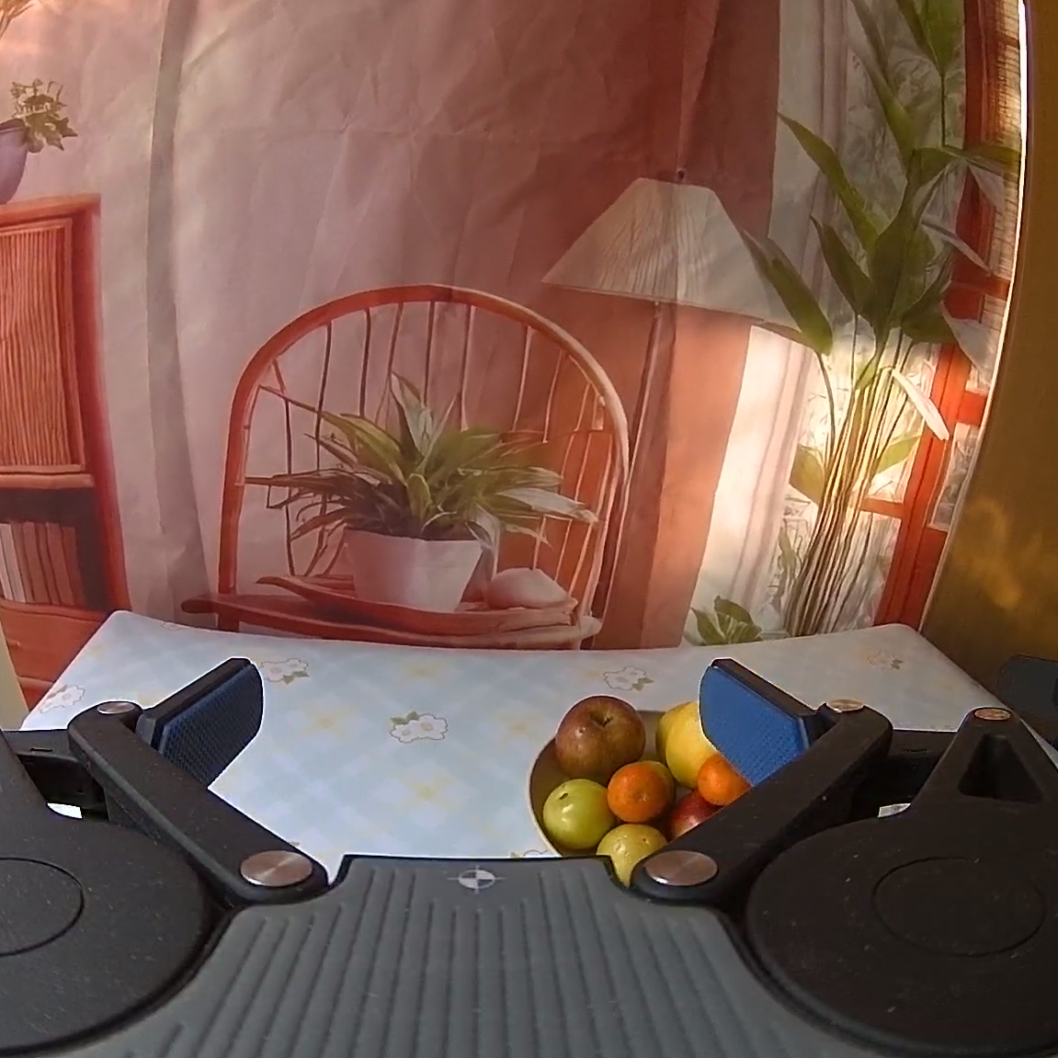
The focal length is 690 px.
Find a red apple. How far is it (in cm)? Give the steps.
Pixel: (601, 733)
Opposite edges: (560, 767), (635, 710)
Size in pixels = √((635 − 560)² + (767 − 710)²) = 94 px
Real size ≈ 6.5 cm
Distance from the camera = focal length × real size / size in pixels = 690 × 6.5 / 94 = 47.7 cm
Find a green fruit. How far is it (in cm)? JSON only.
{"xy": [575, 813], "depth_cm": 39.0}
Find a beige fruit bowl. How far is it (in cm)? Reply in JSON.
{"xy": [545, 775], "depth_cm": 44.5}
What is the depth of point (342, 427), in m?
0.648
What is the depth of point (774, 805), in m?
0.070
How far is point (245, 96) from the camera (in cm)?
51.6
